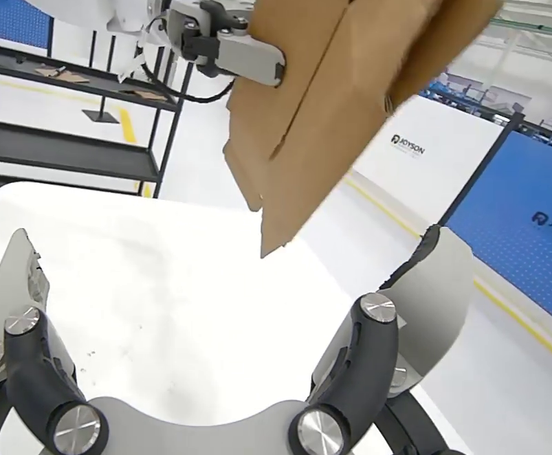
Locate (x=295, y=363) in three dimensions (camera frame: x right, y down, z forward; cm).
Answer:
(1.7, 17.6, 43.8)

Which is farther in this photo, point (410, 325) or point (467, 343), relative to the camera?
point (467, 343)

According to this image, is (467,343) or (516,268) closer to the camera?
(467,343)

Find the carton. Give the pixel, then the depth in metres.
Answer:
[342, 32], 0.141 metres

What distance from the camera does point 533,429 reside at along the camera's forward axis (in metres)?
1.616

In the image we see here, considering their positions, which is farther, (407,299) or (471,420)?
(471,420)

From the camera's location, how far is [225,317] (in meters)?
0.447

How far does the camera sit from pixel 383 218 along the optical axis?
3016 mm

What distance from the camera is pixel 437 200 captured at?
3124mm

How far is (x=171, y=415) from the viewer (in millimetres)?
313

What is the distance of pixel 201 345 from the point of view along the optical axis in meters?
0.393

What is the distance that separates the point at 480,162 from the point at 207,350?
3.044 m

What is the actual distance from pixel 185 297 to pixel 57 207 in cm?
26.0

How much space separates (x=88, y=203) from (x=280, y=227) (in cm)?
46.6

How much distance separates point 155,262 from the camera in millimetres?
470

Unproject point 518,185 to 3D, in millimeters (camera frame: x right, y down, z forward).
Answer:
(1726, -297, 2657)

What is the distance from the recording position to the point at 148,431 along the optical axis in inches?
2.28

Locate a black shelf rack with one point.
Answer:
(66, 126)

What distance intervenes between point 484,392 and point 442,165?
1.952 metres
